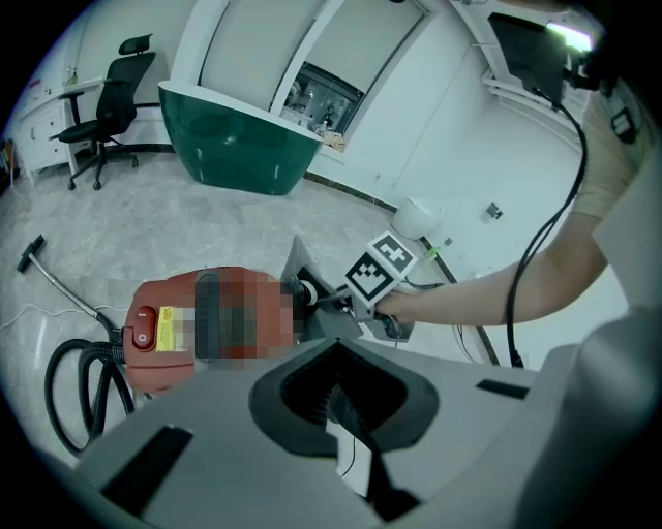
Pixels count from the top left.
Seen from the camera, pixel (x=231, y=206) lies further off than the green counter at (x=242, y=139) by about 6.7in.
Between pixel (x=221, y=139) and pixel (x=273, y=287), the one lying at greater depth is pixel (x=221, y=139).
Pixel (x=429, y=224) appears at a camera distance of 72.3in.
